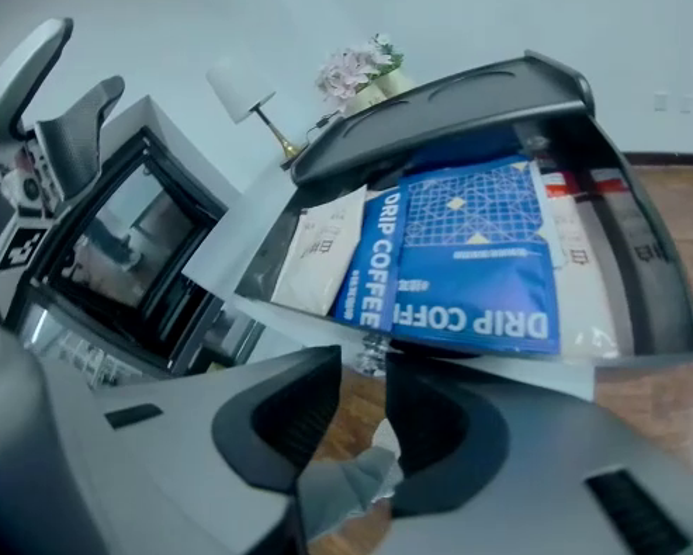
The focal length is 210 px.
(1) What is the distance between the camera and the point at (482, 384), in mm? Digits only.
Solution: 66
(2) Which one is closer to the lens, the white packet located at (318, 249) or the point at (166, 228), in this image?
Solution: white packet located at (318, 249)
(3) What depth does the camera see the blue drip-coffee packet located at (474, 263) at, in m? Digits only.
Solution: 0.096
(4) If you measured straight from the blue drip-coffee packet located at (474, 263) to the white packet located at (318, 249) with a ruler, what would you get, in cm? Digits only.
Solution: 10.0
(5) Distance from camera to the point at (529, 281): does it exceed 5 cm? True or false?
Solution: true
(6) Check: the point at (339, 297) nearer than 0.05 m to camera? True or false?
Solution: false
